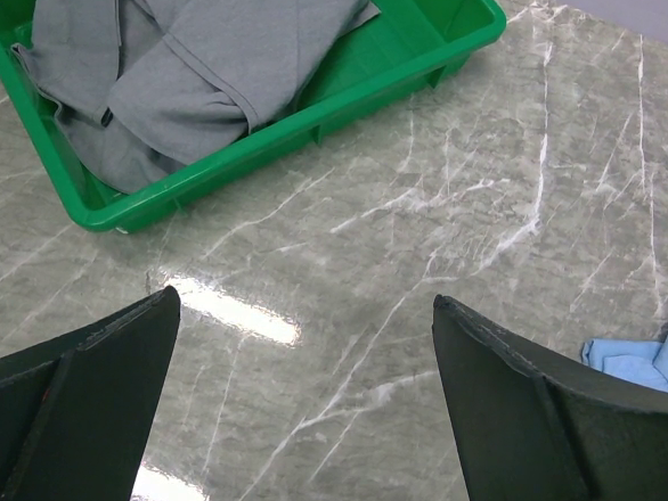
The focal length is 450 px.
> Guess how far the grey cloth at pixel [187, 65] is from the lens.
roughly 0.318 metres
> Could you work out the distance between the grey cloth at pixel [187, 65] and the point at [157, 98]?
roughly 0.037 metres
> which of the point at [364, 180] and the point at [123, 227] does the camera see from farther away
the point at [364, 180]
